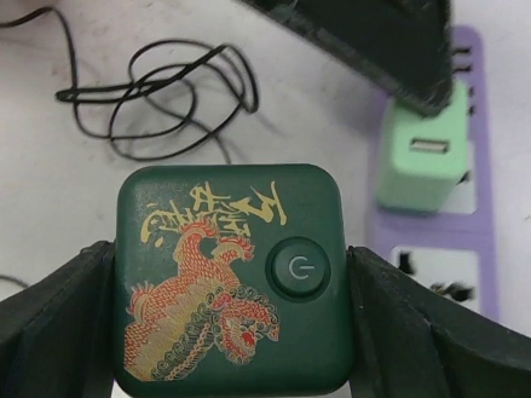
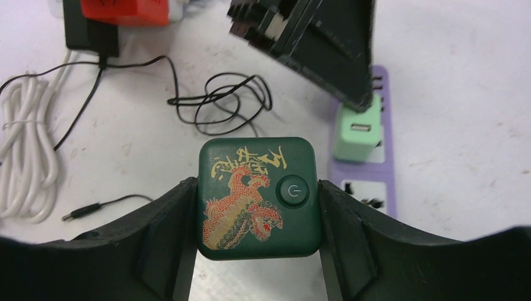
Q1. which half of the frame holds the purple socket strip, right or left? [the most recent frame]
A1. Right.

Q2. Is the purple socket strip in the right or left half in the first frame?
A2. Right.

